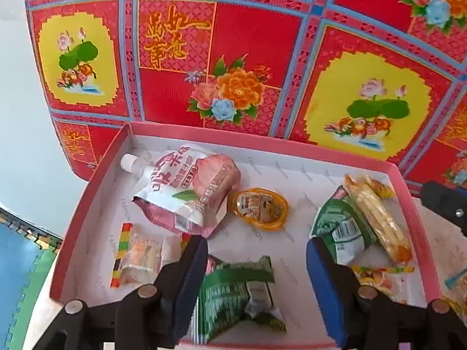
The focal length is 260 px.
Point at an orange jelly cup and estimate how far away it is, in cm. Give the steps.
Position in the image: (259, 209)
Edge pixels: (231, 199), (287, 217)
Span in pixels = sqrt((287 - 231)^2 + (217 - 199)^2) = 59 px
Real span: about 4.7 cm
Depth = focal length * real span / span in pixels = 260 * 4.7 / 59 = 20.7 cm
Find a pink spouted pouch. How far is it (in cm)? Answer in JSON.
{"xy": [186, 185], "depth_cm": 18.2}
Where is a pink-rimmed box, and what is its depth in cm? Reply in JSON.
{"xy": [257, 345], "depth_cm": 13.9}
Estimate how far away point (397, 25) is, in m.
0.15
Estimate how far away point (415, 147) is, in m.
0.23
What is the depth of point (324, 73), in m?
0.19
